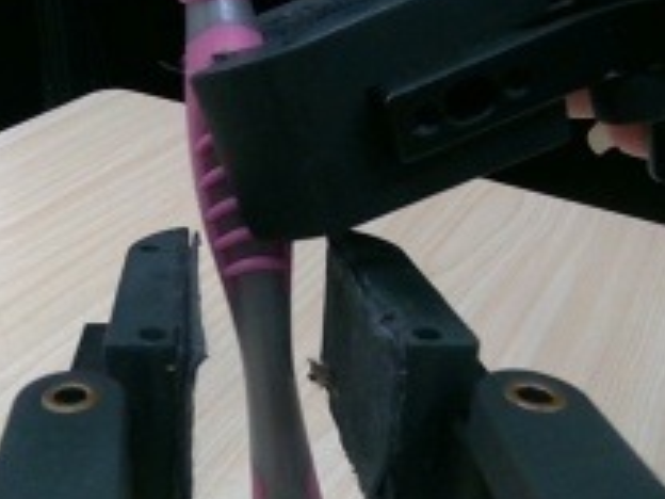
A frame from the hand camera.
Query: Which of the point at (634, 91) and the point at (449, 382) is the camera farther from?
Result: The point at (449, 382)
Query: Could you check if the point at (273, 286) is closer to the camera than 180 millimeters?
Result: Yes
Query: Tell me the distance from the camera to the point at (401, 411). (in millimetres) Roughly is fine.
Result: Approximately 92 millimeters
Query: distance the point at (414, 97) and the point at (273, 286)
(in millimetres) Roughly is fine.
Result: Approximately 27 millimeters
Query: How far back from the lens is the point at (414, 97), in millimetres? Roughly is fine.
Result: Approximately 65 millimeters
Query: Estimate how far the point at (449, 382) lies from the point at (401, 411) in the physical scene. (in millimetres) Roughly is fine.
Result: Approximately 7 millimeters
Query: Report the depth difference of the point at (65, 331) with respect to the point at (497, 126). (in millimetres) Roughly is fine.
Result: Approximately 245 millimeters
